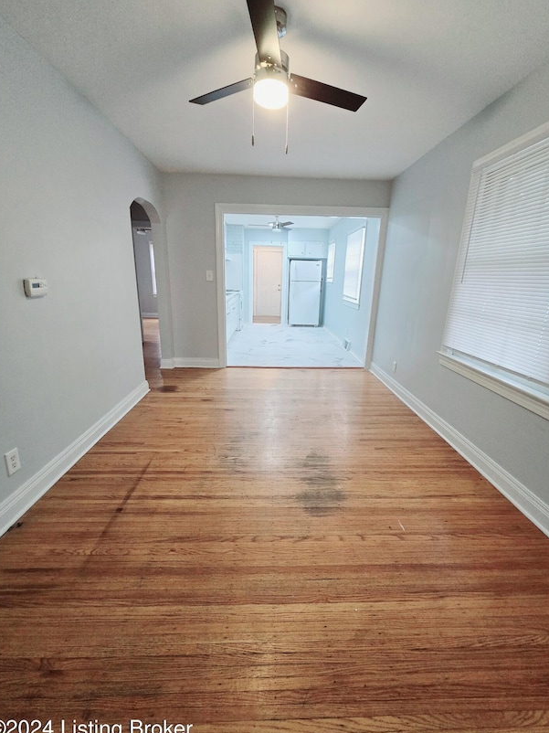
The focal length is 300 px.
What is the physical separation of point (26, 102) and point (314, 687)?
297 cm

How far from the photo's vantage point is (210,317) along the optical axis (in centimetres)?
420

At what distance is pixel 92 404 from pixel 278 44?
2.47 metres

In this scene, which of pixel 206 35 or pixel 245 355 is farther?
pixel 245 355

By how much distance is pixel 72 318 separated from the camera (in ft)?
6.94

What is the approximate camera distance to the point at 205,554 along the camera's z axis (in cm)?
141

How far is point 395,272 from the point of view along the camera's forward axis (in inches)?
145

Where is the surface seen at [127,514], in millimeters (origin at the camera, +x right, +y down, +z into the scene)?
(-808, 817, 1656)

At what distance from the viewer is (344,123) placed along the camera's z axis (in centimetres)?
244

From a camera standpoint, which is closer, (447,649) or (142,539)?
(447,649)

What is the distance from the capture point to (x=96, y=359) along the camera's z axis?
2426 millimetres

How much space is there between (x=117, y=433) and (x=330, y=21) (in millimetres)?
2931

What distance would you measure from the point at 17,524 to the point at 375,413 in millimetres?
2796

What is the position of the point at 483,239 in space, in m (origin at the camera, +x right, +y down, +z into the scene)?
(1.52, -0.91, 2.20)

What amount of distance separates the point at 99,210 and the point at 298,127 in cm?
173

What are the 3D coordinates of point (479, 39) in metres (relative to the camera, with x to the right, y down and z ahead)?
(1.05, -1.67, 1.58)

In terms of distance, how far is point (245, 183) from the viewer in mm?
3825

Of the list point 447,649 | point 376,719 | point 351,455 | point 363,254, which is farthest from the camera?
point 363,254

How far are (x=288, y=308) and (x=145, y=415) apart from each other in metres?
5.81

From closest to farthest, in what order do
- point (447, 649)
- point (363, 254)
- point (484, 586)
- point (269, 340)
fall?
point (447, 649) < point (484, 586) < point (363, 254) < point (269, 340)

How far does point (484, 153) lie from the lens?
7.16 ft

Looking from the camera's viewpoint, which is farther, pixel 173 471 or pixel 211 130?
pixel 211 130

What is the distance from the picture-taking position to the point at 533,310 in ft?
5.82
